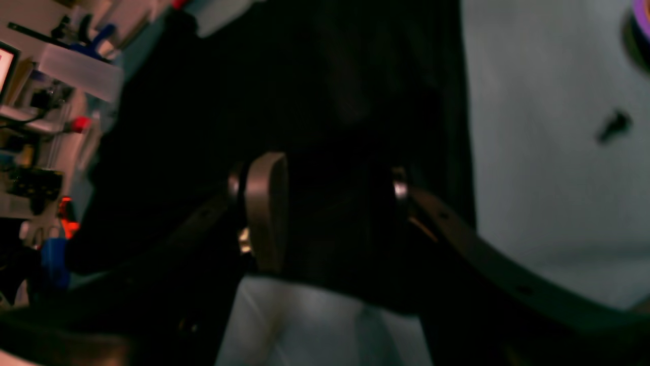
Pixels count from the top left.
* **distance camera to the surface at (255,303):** 23.4cm
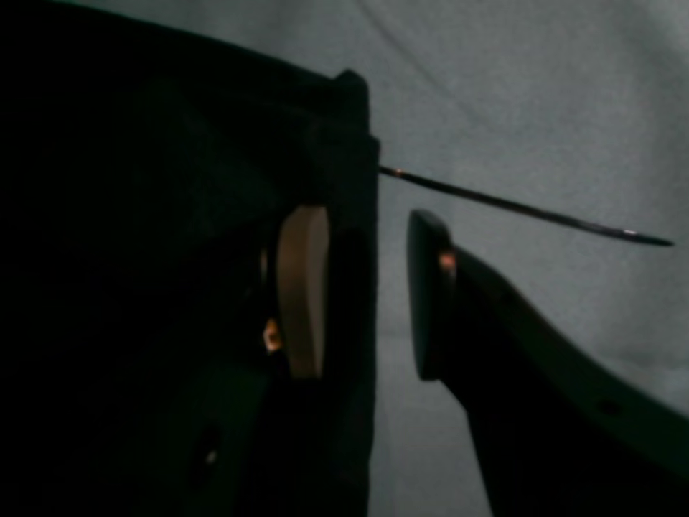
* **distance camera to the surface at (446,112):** 15.6cm
